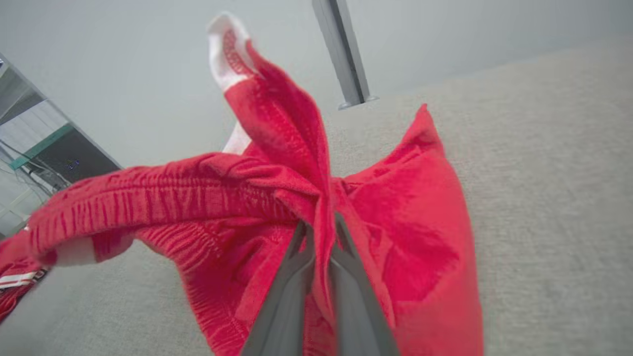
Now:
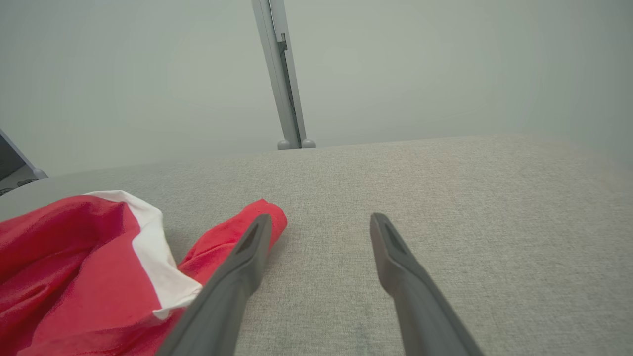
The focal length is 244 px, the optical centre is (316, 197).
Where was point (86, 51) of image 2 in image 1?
[146, 54]
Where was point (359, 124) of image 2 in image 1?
[434, 62]
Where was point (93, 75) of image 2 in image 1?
[157, 77]
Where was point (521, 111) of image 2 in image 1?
out of view
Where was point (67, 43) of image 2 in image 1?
[128, 51]
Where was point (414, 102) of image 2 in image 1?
[506, 16]
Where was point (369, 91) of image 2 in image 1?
[443, 16]
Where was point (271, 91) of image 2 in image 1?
[325, 48]
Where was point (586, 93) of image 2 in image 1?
out of view
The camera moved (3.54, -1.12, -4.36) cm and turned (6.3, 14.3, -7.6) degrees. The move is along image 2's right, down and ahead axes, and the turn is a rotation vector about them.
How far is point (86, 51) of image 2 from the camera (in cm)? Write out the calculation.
Match in image 1: (146, 54)
Lens distortion: too large to triangulate
Depth by eye ≈ 61.6 cm
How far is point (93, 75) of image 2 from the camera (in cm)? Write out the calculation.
Match in image 1: (157, 77)
Lens distortion: too large to triangulate
Depth by eye ≈ 65.5 cm
